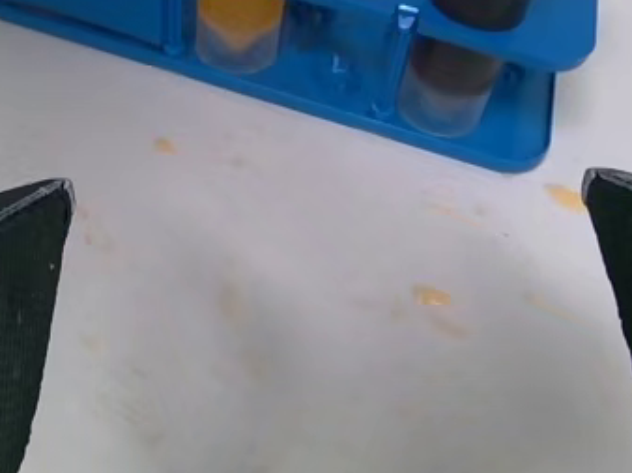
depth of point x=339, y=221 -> About 0.210 m from the camera.
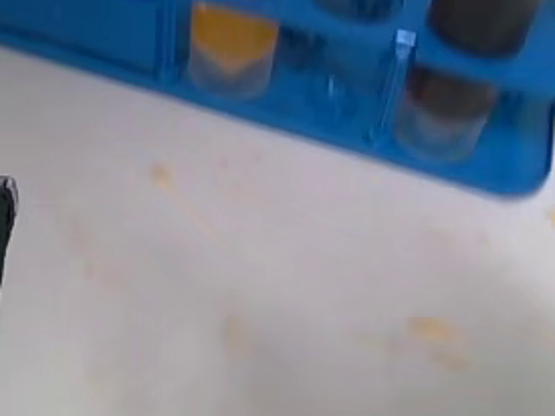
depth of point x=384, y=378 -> About 0.200 m from the camera.
